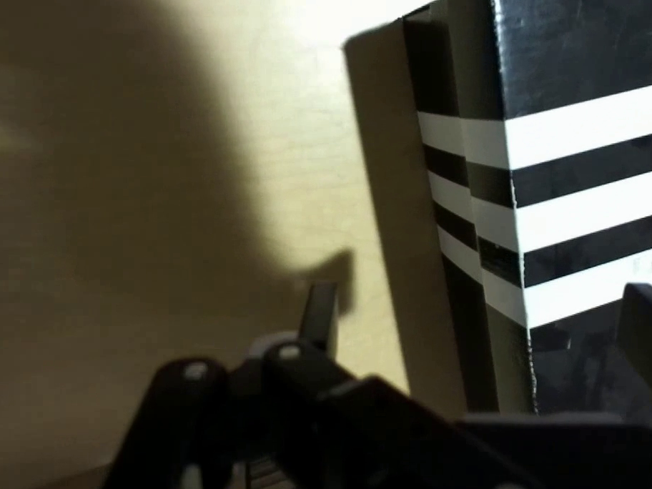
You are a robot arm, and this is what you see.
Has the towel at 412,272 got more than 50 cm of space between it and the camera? No towel visible.
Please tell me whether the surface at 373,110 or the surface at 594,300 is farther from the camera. The surface at 373,110.
